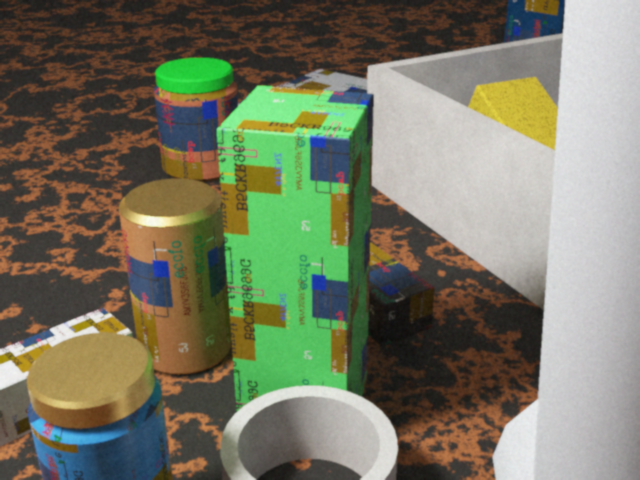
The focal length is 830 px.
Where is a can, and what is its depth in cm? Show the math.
Position in the image: (178, 273)
Edges: (168, 179), (184, 374)
Span in pixels = √((184 - 168)² + (374 - 179)²) = 196 px
Actual span ≈ 13.3 cm
Depth = focal length · actual span / span in pixels = 830 · 13.3 / 196 = 56.3 cm
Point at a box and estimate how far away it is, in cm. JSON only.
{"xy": [298, 238], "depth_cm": 43.8}
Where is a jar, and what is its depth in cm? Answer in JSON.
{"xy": [193, 115], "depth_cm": 80.5}
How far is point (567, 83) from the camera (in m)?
0.231
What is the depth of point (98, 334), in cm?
40.3
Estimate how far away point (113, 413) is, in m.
0.365
